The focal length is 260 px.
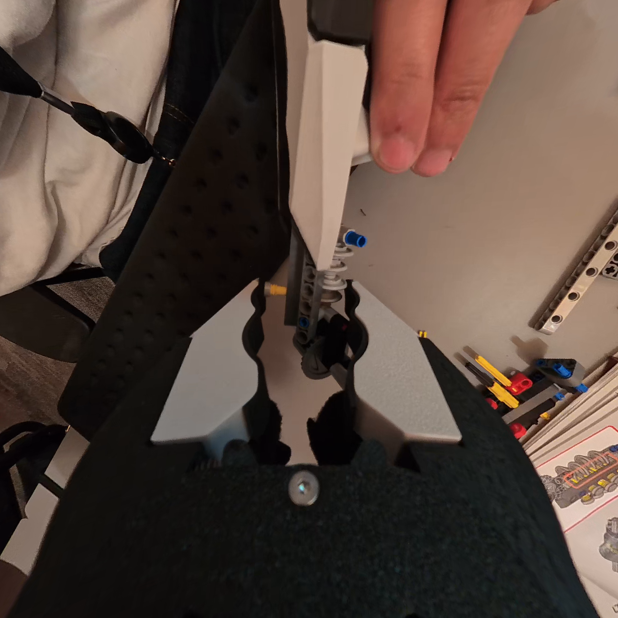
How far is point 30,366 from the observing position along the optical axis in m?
1.357

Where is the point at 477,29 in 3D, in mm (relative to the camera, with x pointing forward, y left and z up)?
(66, -43, 71)

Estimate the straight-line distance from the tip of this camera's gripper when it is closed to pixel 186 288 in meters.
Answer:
0.106

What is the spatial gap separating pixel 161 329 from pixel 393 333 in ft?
0.650

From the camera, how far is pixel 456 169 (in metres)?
0.161

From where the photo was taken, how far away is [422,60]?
2.71 inches

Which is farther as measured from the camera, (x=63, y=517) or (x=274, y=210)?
(x=274, y=210)

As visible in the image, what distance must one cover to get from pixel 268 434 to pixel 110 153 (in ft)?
0.929

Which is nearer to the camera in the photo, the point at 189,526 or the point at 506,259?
the point at 189,526

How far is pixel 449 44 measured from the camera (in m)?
0.071

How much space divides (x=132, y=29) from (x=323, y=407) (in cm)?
31.8

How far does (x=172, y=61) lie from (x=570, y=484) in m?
0.448

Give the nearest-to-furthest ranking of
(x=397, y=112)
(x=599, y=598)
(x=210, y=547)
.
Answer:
1. (x=210, y=547)
2. (x=397, y=112)
3. (x=599, y=598)

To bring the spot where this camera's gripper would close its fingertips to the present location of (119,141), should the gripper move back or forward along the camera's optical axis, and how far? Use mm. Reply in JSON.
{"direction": "forward", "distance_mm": 28}

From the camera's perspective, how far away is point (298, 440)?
24.6 cm

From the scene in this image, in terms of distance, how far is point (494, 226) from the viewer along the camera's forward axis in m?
0.165

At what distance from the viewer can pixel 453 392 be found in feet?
0.239

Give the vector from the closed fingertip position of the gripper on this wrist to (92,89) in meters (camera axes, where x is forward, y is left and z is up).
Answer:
(0.040, 0.160, 0.148)

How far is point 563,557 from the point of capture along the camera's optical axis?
0.145 ft

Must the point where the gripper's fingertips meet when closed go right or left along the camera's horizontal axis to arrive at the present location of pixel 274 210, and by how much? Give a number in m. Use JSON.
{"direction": "left", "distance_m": 0.022}

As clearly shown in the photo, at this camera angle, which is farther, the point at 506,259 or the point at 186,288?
the point at 186,288

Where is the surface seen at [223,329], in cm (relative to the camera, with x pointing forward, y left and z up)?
(9.6, 3.2, -0.8)

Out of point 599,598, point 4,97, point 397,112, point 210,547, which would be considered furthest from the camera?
point 599,598

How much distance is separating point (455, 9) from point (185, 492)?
0.418ft

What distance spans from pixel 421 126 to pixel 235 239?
0.134m

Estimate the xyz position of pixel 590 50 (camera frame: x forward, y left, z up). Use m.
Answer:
(0.134, -0.146, 0.134)

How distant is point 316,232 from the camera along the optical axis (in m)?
0.093
